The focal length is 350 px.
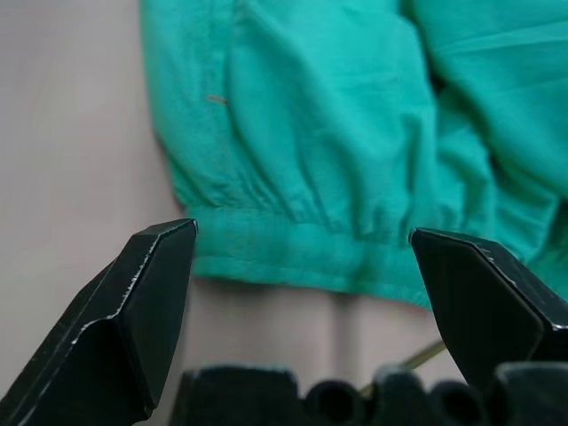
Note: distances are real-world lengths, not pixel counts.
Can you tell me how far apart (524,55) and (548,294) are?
0.114 metres

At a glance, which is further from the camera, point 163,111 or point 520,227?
point 520,227

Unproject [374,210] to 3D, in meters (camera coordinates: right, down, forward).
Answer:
(0.031, -0.001, 0.117)

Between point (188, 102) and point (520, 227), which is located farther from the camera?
point (520, 227)

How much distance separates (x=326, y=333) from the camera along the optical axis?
133 millimetres

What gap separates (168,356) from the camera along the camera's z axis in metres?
0.075

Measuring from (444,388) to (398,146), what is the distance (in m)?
0.085

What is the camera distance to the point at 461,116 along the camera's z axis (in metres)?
0.145

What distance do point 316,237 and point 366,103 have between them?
50 mm

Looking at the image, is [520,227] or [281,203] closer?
[281,203]

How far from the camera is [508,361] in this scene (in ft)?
0.213

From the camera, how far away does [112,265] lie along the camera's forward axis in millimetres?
68

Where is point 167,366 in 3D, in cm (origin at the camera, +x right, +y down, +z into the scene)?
(-2.4, 3.3, 7.4)

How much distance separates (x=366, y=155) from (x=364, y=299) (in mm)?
61

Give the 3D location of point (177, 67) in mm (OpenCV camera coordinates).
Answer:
(-32, -46, 109)

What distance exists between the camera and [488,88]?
13.8 centimetres

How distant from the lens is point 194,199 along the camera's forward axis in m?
0.112

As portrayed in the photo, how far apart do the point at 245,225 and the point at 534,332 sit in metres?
0.076

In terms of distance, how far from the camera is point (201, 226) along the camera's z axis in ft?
0.360

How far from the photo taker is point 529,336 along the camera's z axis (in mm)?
60

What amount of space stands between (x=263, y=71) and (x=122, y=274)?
0.254 ft
